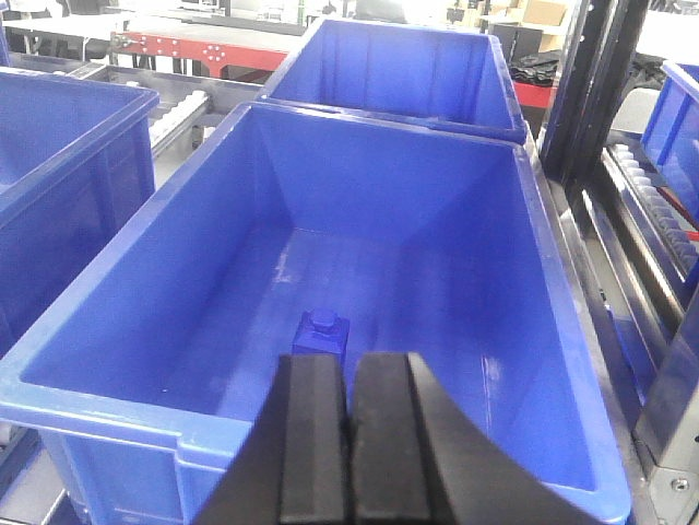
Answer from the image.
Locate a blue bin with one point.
<545, 273>

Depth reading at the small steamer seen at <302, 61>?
small steamer not visible

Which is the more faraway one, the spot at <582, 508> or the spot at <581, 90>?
the spot at <581, 90>

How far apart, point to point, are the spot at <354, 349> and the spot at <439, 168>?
0.251m

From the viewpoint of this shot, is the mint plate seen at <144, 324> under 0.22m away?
no mint plate visible

